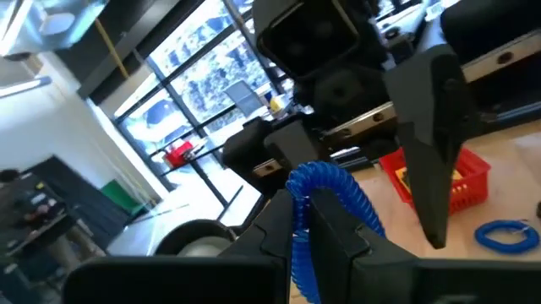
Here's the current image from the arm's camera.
(1) Estimate the distance from the camera to the spot at (79,276).
Solution: ~0.04 m
(2) Estimate the distance from the camera to the spot at (87,182).
Solution: ~3.76 m
(3) Estimate the distance from the camera to the spot at (183,158).
Solution: ~2.69 m
(4) Estimate the distance from the camera to the spot at (55,203).
Solution: ~2.62 m
(5) Estimate the distance from the camera to the spot at (107,140).
Solution: ~4.05 m
(6) Estimate the distance from the camera to the spot at (113,193).
Solution: ~4.02 m
(7) I'd like the distance from the camera to the spot at (286,236).
Solution: ~0.07 m
(8) Q: distance between the spot at (183,158) and the spot at (113,193)?
Solution: ~2.06 m
